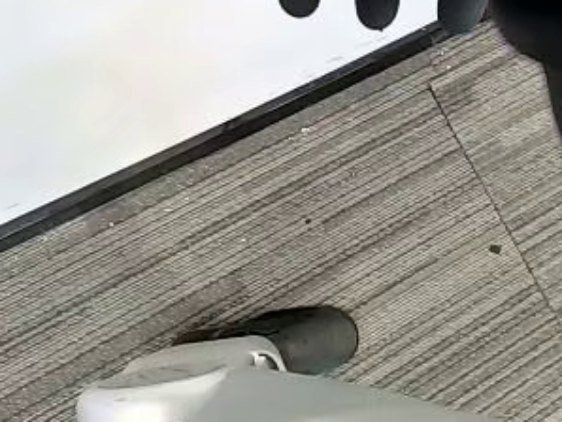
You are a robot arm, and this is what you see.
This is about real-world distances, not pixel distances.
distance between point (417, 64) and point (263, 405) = 0.508 m
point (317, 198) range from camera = 0.606 m
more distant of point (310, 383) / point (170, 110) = point (170, 110)
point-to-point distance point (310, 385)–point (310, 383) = 0.004 m
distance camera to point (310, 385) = 0.204 m
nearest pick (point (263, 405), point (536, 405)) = point (263, 405)
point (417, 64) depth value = 0.623 m
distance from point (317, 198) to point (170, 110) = 0.174 m
